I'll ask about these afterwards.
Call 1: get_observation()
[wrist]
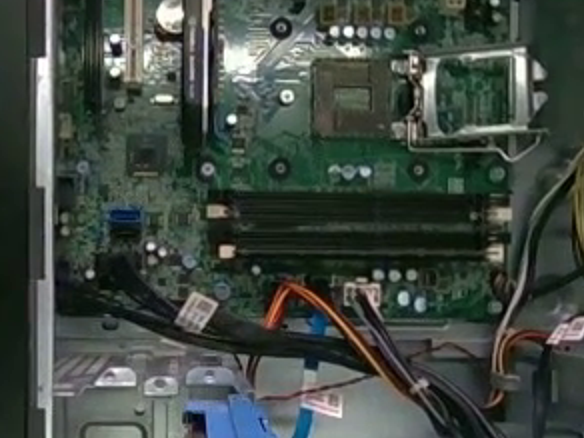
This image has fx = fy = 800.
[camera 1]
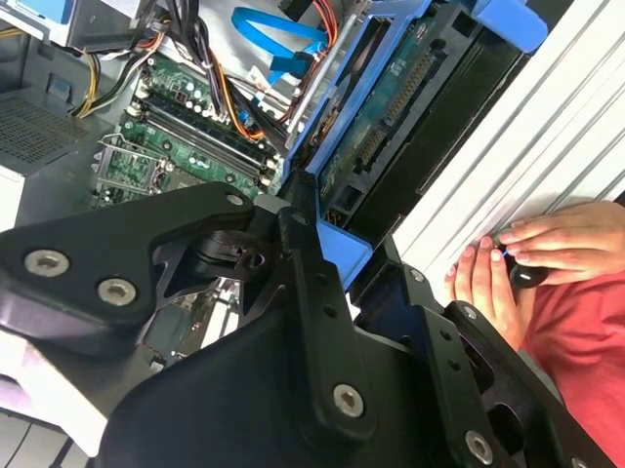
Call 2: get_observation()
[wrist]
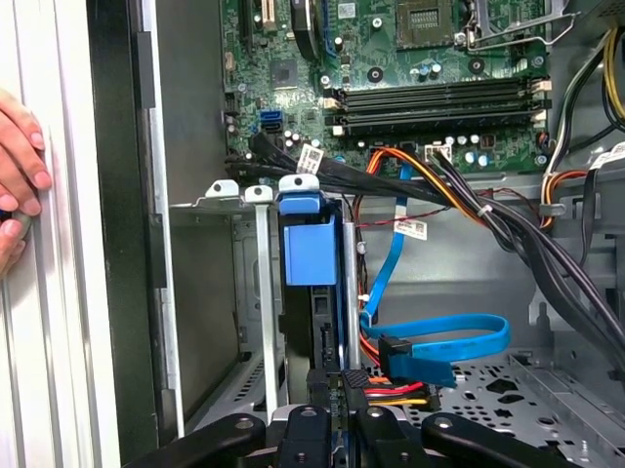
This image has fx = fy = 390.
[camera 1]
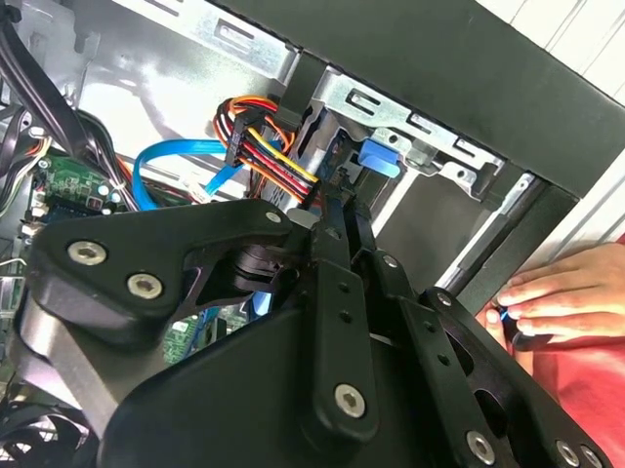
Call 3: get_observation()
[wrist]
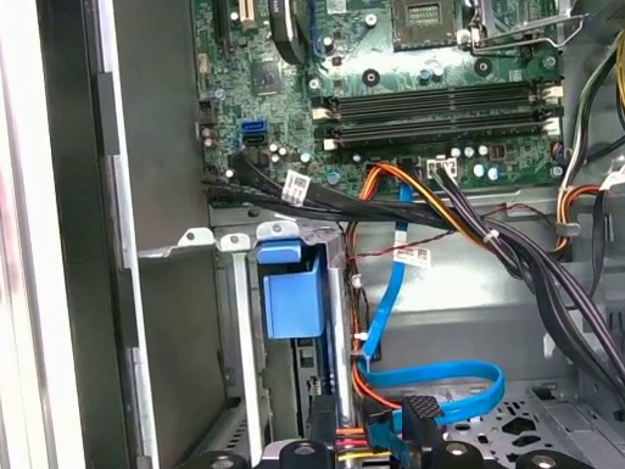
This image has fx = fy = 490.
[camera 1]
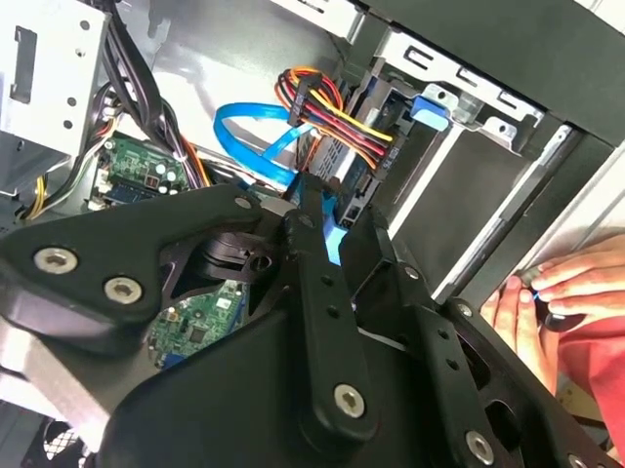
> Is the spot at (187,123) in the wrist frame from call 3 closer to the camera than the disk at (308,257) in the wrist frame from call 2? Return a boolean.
false
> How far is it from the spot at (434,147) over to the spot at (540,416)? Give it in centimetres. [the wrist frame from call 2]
18.1 cm
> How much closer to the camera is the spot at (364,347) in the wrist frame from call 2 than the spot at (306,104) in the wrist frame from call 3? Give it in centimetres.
10.6 cm
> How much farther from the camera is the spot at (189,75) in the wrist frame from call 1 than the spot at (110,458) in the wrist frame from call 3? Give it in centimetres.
16.6 cm
